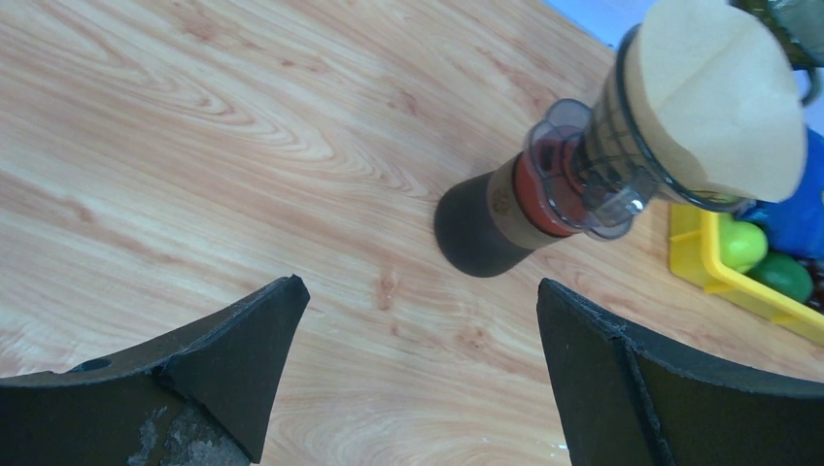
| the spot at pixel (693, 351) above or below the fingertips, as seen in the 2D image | below |
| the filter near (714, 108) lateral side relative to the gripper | right |
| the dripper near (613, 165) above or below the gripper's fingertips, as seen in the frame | above |
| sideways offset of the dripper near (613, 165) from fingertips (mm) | right 99 |
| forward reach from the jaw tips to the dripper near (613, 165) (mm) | 81 |
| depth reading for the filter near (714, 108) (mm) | 187 |
